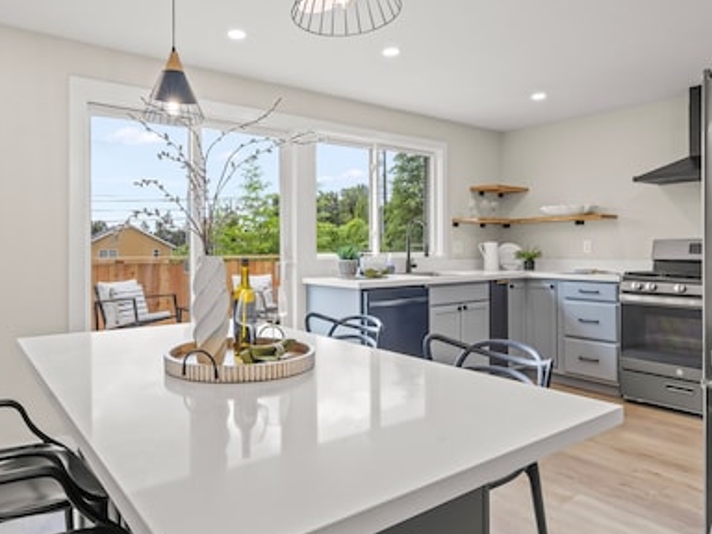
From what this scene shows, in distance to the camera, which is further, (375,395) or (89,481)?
(89,481)

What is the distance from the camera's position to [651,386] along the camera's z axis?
13.1 feet

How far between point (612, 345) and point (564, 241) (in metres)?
1.37

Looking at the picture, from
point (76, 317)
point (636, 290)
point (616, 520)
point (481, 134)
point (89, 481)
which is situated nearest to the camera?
point (89, 481)

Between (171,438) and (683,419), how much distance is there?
385 centimetres

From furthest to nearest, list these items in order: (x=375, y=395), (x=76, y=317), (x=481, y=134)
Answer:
(x=481, y=134)
(x=76, y=317)
(x=375, y=395)

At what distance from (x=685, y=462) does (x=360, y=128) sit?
10.2 ft

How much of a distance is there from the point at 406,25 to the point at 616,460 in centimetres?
262

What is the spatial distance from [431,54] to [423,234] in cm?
201

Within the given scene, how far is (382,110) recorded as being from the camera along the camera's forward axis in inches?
182

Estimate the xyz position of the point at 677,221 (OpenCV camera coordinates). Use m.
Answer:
(2.59, -0.37, 4.63)

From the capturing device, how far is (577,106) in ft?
15.7

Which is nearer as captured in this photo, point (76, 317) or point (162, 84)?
point (162, 84)

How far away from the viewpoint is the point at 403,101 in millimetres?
4442

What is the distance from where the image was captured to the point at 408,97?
14.2 feet

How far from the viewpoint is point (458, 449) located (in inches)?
33.8

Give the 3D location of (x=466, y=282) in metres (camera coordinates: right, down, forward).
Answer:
(0.86, 0.13, 4.40)

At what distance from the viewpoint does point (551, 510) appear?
7.99 ft

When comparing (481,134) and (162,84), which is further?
(481,134)

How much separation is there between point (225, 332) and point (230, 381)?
148 millimetres

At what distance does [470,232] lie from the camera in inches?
217

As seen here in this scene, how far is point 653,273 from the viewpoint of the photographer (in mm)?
4131

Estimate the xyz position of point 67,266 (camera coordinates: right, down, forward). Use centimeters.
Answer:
(-166, -1, 288)
